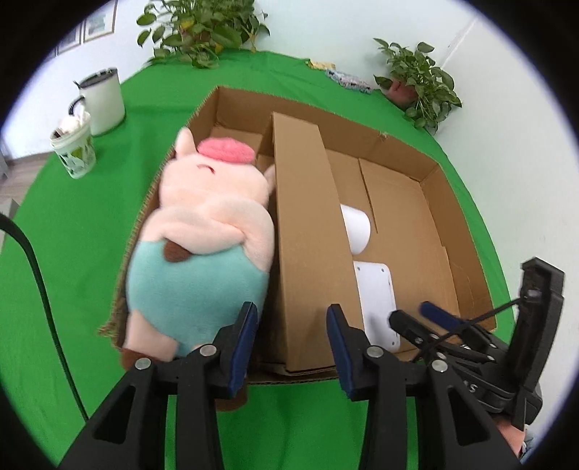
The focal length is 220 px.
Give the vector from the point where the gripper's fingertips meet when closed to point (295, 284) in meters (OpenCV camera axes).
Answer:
(0.003, -0.014, 0.008)

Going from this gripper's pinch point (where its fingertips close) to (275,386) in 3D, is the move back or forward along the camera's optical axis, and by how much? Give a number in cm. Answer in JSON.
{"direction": "forward", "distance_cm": 5.2}

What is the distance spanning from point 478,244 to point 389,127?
0.447 m

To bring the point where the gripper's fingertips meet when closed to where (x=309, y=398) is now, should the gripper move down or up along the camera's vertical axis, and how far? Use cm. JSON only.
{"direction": "down", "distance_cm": 11.3}

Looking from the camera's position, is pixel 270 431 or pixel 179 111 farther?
pixel 179 111

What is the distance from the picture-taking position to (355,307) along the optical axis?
14.7 cm

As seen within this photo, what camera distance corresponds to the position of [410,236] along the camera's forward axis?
0.337m

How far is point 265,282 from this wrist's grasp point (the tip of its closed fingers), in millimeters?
25

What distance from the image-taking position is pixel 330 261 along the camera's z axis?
0.157 metres

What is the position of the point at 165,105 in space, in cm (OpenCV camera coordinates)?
(-25.3, -29.3, 32.1)

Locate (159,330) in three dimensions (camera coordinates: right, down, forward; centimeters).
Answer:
(-7.2, 4.3, 10.0)

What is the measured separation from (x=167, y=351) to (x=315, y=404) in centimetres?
16.1

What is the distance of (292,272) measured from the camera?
0.141 meters

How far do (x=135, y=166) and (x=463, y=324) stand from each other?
444mm

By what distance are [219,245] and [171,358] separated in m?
0.072

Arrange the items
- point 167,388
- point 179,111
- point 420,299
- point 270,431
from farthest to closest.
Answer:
point 179,111, point 420,299, point 270,431, point 167,388

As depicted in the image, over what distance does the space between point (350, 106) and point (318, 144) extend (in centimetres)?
49.0

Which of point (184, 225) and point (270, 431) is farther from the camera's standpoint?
point (270, 431)

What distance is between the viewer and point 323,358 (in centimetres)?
12.3

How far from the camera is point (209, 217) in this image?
124 mm

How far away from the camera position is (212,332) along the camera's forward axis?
11.1 cm

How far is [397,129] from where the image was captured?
615mm

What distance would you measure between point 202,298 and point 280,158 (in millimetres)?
138

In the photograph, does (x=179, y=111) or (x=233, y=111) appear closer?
(x=233, y=111)

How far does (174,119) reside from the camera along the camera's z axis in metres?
0.303

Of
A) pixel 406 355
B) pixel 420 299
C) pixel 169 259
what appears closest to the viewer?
pixel 169 259

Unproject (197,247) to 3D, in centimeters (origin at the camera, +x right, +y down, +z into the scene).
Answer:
(-5.4, -0.2, 11.9)
